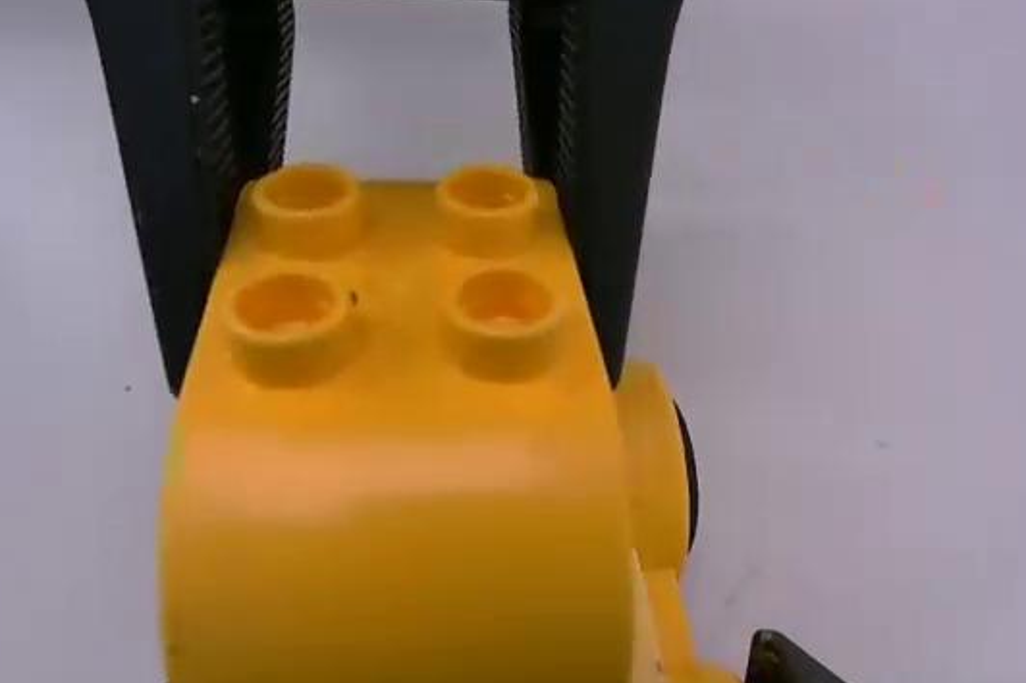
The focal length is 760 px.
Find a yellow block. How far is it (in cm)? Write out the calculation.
Position in the image: (398, 527)
Endpoints: (168, 469), (622, 441)
Size in the image = √((622 − 168)² + (469 − 441)²) = 455 px
Actual size ≈ 3.3 cm
Depth = focal length × actual size ÷ size in the image = 760 × 3.3 ÷ 455 = 5.5 cm
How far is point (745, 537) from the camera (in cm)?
12.4
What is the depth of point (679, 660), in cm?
7.9
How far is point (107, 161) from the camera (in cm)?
19.2
